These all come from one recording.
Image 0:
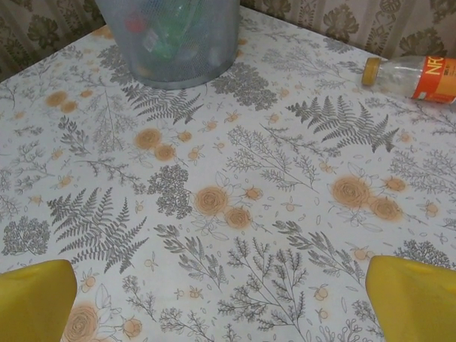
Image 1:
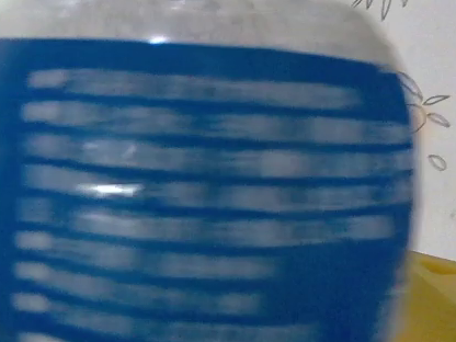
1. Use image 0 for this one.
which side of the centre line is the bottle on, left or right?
right
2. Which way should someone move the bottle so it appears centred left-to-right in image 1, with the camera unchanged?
right
